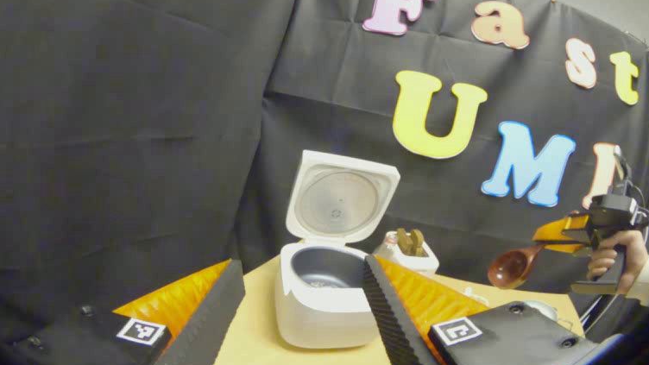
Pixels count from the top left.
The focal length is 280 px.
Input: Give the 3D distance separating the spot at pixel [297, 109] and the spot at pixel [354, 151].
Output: 328 millimetres
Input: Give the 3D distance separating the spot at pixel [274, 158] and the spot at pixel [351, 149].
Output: 347 millimetres
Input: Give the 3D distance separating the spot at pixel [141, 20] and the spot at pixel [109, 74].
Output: 204 millimetres
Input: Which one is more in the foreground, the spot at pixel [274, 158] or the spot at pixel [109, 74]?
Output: the spot at pixel [109, 74]
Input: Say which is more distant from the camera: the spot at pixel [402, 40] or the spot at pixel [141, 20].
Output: the spot at pixel [402, 40]
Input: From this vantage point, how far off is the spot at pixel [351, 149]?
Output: 1116 millimetres
